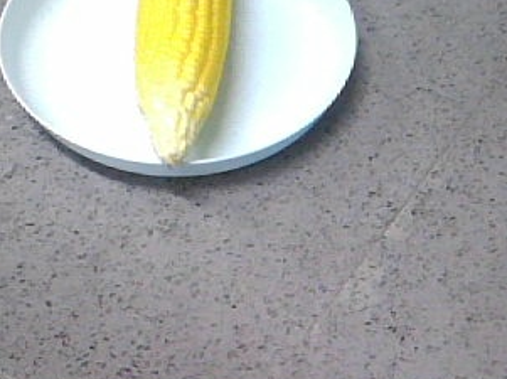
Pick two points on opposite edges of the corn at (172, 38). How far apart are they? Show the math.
Actual span ≈ 4.4 cm
Endpoints: (137, 36), (228, 42)
Span in the image = sqrt((228 - 137)^2 + (42 - 36)^2) = 91 px
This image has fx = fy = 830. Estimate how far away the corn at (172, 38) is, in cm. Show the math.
Depth = focal length * actual span / span in the image = 830 * 4.4 / 91 = 40.1 cm
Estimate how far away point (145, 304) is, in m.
0.365
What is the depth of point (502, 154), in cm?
41.7
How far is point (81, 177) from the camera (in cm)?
40.2
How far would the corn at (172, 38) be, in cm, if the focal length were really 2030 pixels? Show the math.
Depth = focal length * actual span / span in the image = 2030 * 4.4 / 91 = 98.2 cm
